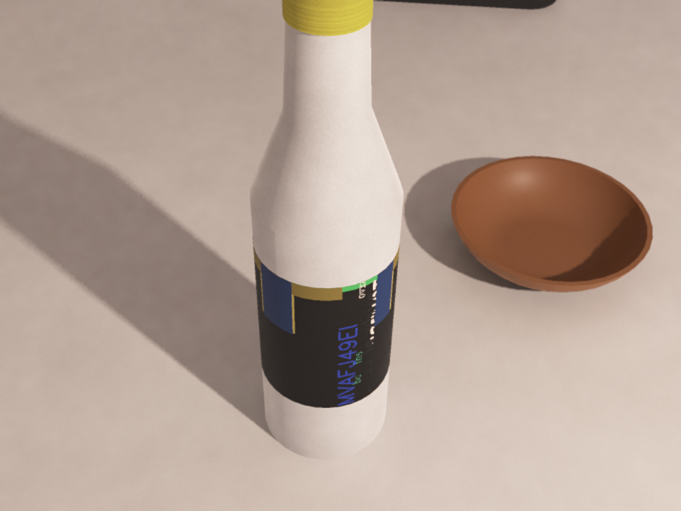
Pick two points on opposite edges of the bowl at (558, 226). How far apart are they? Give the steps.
Actual size ≈ 11.3 cm
Endpoints: (452, 200), (649, 249)
Size in pixels = sqrt((649 - 452)^2 + (249 - 200)^2) = 203 px
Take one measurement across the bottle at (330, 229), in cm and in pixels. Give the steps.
Actual size ≈ 5.7 cm
Endpoints: (252, 229), (400, 229)
Size in pixels = 400 - 252 = 148 px
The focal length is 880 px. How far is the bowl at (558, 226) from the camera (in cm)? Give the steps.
Distance from the camera = focal length * actual size / size in pixels = 880 * 11.3 / 203 = 49.0 cm
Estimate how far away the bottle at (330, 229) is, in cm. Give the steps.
Distance from the camera = focal length * actual size / size in pixels = 880 * 5.7 / 148 = 33.9 cm
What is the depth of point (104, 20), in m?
0.72
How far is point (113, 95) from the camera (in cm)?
64.1
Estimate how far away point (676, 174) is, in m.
0.58
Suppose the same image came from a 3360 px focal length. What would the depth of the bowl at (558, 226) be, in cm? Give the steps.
Distance from the camera = focal length * actual size / size in pixels = 3360 * 11.3 / 203 = 187.0 cm
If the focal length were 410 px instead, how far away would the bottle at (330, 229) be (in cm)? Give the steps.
Distance from the camera = focal length * actual size / size in pixels = 410 * 5.7 / 148 = 15.8 cm
